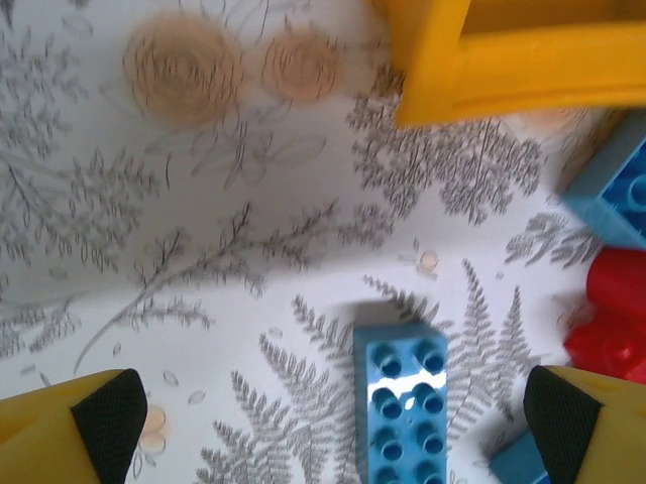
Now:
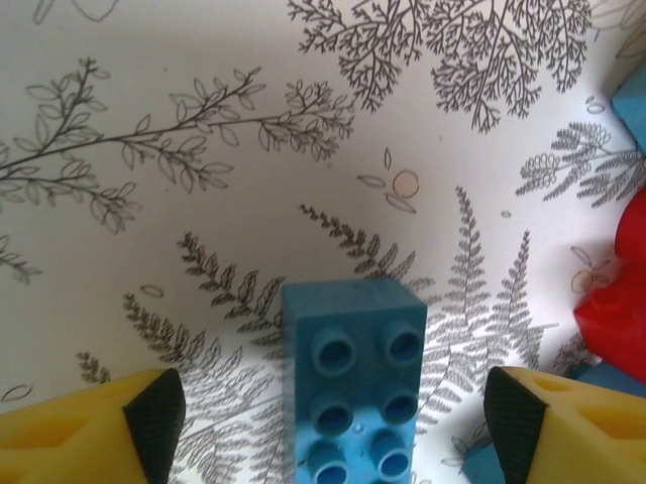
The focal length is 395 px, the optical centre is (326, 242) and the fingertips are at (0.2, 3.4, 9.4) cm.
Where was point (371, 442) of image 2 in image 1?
[418, 430]
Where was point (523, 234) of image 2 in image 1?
[514, 288]
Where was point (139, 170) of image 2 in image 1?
[271, 261]
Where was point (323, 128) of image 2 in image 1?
[375, 230]
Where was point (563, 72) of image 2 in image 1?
[527, 182]
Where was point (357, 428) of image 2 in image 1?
[408, 420]
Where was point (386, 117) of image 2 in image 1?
[413, 220]
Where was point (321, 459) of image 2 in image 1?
[385, 439]
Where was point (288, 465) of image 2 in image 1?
[359, 458]
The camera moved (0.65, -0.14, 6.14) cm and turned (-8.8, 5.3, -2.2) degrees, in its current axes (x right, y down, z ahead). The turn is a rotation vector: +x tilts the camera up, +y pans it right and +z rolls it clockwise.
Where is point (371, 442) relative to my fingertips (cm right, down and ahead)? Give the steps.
Match in image 1: (418, 430)
Lens distortion: small
Without the rotation = (418, 430) rotated by (8.8, -5.3, 2.2) degrees = (370, 360)
Parallax in y = 360 − 442 = -82 px
Pixels from centre = 360 − 242 = 118 px
Depth = (focal length × move down − pixels from centre × move ahead) ÷ parallax = (395 × (-0.14) − 118 × 6.14) ÷ (-82) = (-55.3 − 724.52) ÷ (-82) = -779.82 ÷ (-82) = 9.5 cm
Right of the camera = (x − centre x) × depth ÷ focal length = (371 − 326) × 9.5 ÷ 395 = 1.1 cm
Down from the camera = (y − centre y) × depth ÷ focal length = (442 − 242) × 9.5 ÷ 395 = 4.8 cm
Offset = (right, down, depth) − fingertips = (1.1, 4.8, 9.5) − (0.2, 3.4, 9.4) = (0.9, 1.4, 0.1) cm
Between the fingers? maybe
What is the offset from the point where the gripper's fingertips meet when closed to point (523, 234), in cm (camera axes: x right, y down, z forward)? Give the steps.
Match in image 1: (514, 288)
Lens distortion: small
Without the rotation = (514, 288) rotated by (8.8, -5.3, 2.2) degrees = (469, 233)
Parallax in x = 469 − 523 = -54 px
Pixels from centre = 469 − 326 = 143 px
Depth = (focal length × move right − pixels from centre × move ahead) ÷ parallax = (395 × 0.65 − 143 × 6.14) ÷ (-54) = (256.75 − 878.02) ÷ (-54) = -621.27 ÷ (-54) = 11.5 cm
Right of the camera = (x − centre x) × depth ÷ focal length = (523 − 326) × 11.5 ÷ 395 = 5.7 cm
Down from the camera = (y − centre y) × depth ÷ focal length = (234 − 242) × 11.5 ÷ 395 = -0.2 cm
Offset = (right, down, depth) − fingertips = (5.7, -0.2, 11.5) − (0.2, 3.4, 9.4) = (5.5, -3.6, 2.1) cm
Between the fingers? no
